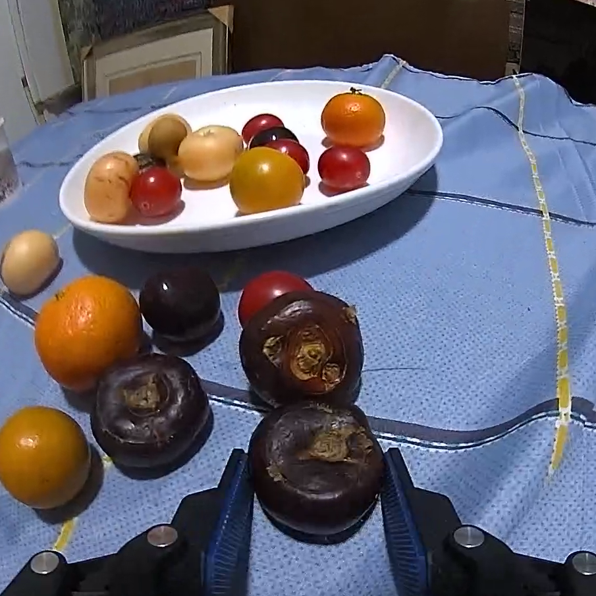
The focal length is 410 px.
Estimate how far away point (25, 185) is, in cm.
31.8
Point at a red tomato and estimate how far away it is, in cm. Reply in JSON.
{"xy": [266, 292], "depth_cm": 14.4}
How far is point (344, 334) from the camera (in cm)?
13.1
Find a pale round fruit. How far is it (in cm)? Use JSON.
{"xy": [29, 260], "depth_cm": 18.3}
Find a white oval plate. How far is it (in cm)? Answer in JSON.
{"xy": [421, 127], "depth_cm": 23.5}
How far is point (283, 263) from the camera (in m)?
0.195
